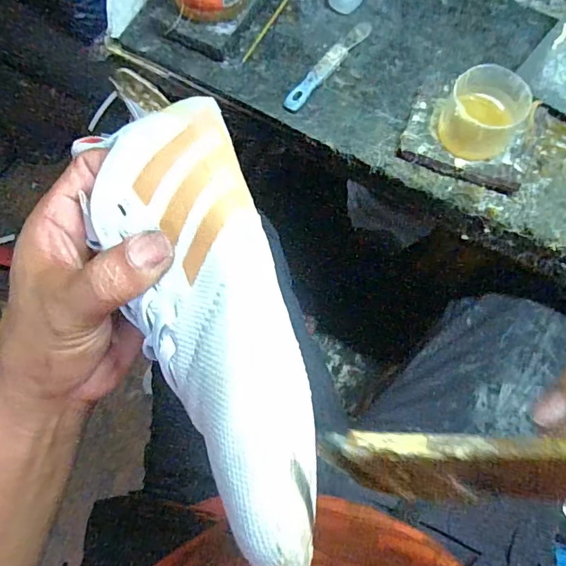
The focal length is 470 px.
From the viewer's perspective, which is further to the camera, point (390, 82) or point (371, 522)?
point (390, 82)

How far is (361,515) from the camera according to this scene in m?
0.38

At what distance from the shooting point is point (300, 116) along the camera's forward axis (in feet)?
1.54

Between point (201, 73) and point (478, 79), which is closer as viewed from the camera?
point (478, 79)

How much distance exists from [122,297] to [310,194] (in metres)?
0.31

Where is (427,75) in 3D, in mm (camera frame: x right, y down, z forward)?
(149, -214, 482)

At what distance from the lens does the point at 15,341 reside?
22.1cm

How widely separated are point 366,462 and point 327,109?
0.41m

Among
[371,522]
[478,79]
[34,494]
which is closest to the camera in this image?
[34,494]

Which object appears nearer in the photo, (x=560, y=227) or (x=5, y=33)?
(x=560, y=227)

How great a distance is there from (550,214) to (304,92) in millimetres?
263

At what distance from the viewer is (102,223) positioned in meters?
0.22

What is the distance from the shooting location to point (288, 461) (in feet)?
0.50

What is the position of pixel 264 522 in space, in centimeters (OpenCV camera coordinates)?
(-0.6, 7.7, 15.0)

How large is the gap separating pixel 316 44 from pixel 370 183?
0.17 meters

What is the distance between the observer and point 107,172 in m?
0.21

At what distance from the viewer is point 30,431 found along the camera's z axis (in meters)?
0.25

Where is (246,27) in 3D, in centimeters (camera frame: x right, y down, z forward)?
(-3.9, -27.2, 49.9)

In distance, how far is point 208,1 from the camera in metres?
0.46

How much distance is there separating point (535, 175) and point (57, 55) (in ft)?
3.72

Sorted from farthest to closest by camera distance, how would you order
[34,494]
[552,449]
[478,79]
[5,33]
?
[5,33]
[478,79]
[34,494]
[552,449]

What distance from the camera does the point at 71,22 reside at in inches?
43.36

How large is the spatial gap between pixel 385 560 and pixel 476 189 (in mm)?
325
